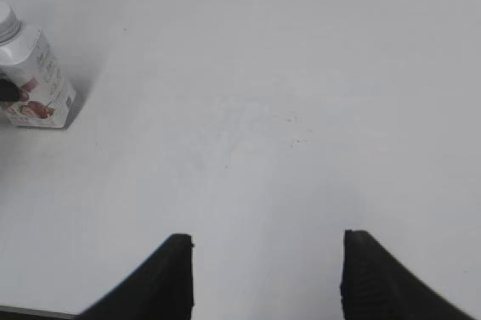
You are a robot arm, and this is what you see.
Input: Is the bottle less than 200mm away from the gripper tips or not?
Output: no
